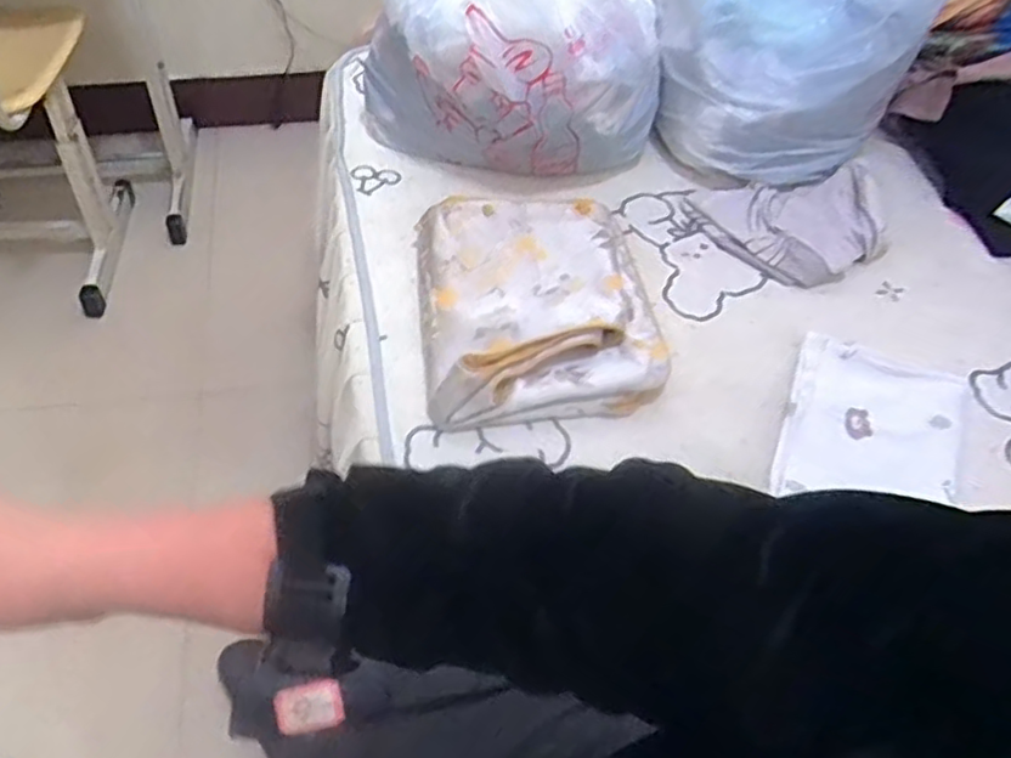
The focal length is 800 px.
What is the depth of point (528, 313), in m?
0.793
